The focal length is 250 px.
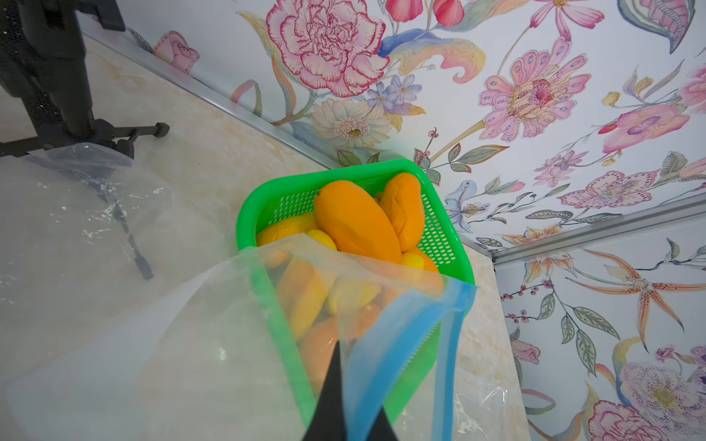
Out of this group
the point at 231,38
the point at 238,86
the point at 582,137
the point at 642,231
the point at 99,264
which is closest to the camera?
the point at 99,264

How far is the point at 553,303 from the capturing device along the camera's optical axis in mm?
668

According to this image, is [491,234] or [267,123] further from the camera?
[491,234]

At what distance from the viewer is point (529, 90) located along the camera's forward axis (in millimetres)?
358

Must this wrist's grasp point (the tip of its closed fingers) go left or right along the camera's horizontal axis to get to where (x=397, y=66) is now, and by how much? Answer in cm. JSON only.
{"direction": "right", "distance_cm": 6.6}

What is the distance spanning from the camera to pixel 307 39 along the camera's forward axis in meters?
0.32

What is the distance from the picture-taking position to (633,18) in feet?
0.93

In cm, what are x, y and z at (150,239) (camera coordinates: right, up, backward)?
(-21.1, -2.4, -26.2)

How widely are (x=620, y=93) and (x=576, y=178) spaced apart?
0.19 meters

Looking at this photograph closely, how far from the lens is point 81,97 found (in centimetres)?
15.7

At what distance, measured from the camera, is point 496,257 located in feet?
2.64

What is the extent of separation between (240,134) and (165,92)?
9.9cm

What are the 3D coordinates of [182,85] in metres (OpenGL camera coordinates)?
(-0.237, 0.172, -0.351)

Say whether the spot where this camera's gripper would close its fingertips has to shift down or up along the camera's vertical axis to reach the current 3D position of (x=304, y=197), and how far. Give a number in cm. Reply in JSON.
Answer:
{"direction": "up", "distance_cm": 7.0}

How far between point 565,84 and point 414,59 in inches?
8.64

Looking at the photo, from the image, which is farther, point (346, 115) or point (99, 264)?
point (346, 115)

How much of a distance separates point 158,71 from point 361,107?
0.29 metres

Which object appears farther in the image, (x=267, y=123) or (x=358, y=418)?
(x=267, y=123)

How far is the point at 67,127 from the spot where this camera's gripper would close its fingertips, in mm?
243

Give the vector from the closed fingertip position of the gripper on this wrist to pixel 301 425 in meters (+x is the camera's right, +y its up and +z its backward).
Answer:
(-0.051, -0.158, -0.166)

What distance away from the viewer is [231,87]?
1.263 ft

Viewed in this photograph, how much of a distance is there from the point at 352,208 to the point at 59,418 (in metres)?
0.29

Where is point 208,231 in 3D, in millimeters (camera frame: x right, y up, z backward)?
(-170, -18, -299)

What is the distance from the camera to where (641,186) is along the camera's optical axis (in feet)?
1.67

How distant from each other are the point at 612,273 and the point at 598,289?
0.153 ft

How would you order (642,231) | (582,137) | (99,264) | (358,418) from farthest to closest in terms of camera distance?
(642,231) > (582,137) > (99,264) > (358,418)

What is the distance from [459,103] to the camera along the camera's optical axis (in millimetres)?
382
